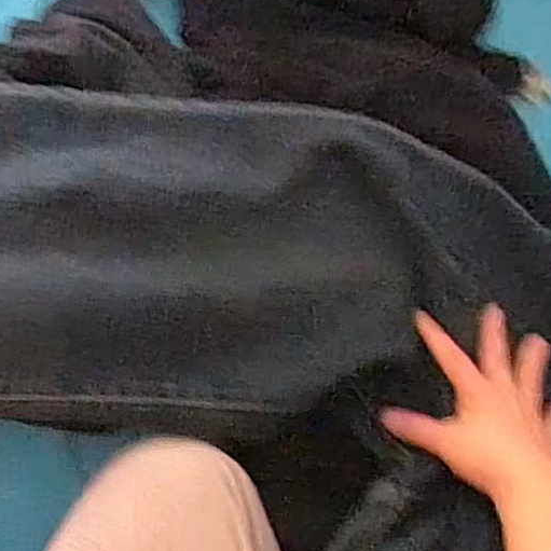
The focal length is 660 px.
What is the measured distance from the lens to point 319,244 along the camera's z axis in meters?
0.51

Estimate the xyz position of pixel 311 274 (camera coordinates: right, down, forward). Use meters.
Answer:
(0.023, 0.005, 0.513)

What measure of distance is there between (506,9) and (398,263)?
257 mm

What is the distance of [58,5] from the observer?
22.02 inches

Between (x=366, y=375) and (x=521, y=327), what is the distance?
0.13 metres

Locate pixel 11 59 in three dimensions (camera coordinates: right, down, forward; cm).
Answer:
(-19.1, -14.7, 48.0)

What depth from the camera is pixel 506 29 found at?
2.046ft

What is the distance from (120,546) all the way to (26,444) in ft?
0.44

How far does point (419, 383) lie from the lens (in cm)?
49.8

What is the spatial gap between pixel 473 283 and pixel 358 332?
0.09 metres

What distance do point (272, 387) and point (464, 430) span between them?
139 millimetres

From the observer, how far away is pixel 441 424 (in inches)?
18.85

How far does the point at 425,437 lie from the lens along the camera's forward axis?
1.565ft

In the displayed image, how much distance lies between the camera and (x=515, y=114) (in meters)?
0.61

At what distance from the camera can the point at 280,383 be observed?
19.85 inches

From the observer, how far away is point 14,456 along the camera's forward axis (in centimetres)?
48.1

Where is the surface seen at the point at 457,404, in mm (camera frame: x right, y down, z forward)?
(125, 97, 479)
